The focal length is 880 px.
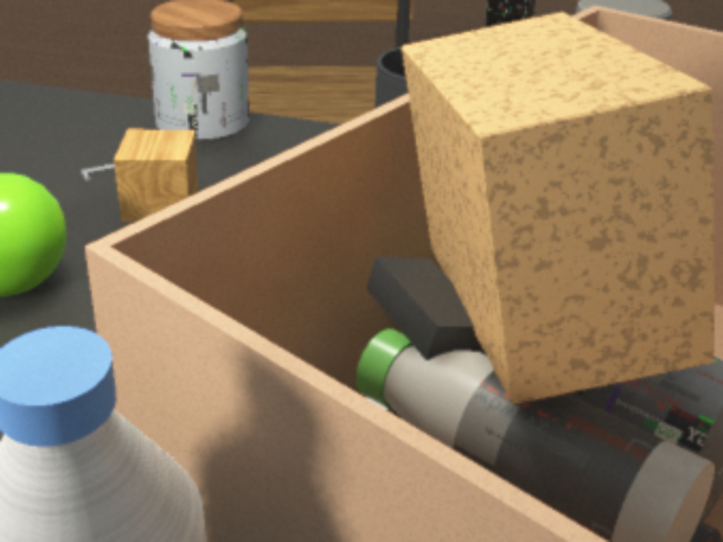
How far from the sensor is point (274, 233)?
1.219ft

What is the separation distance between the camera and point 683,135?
0.901 ft

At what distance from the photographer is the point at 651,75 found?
0.286 metres

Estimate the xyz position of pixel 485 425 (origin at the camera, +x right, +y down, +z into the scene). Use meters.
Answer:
(0.043, 0.054, 0.325)

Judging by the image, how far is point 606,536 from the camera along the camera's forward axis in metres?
0.303

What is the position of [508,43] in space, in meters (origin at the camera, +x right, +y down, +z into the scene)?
(0.058, -0.090, 0.349)

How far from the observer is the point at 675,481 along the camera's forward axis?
29.5cm

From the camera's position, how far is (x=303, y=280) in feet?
1.321

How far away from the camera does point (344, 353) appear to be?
457mm

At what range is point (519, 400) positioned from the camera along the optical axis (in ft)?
1.019

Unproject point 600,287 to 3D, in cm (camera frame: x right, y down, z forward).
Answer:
(7.7, 0.4, 29.5)

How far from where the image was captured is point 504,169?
0.889ft

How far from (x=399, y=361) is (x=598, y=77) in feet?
0.438
